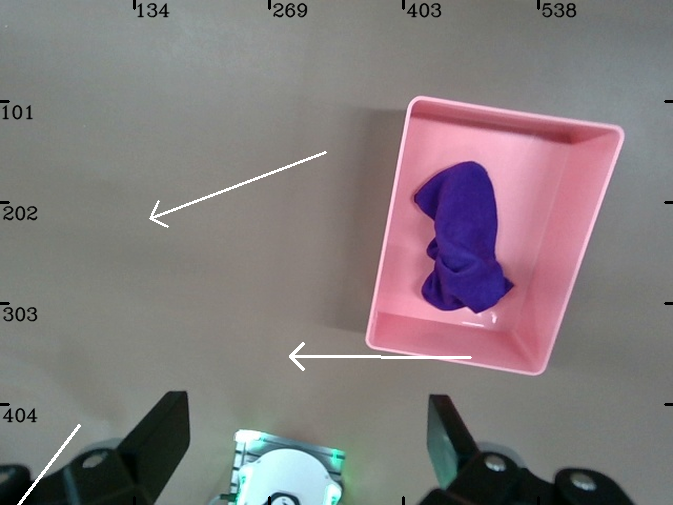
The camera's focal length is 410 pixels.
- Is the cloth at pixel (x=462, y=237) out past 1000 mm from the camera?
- No
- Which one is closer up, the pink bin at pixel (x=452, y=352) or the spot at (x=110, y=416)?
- The pink bin at pixel (x=452, y=352) is closest.
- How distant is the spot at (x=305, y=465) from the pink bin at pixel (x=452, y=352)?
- It's about 348 mm.
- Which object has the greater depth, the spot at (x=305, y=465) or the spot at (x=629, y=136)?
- The spot at (x=305, y=465) lies farther out.
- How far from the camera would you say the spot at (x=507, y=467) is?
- The depth is 101 mm.
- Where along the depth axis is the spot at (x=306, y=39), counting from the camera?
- The depth is 529 mm.
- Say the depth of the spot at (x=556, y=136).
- It's 539 mm away.
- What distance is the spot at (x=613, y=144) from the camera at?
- Roughly 451 mm from the viewpoint.
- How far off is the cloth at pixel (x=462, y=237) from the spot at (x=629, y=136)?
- Somewhere around 256 mm.
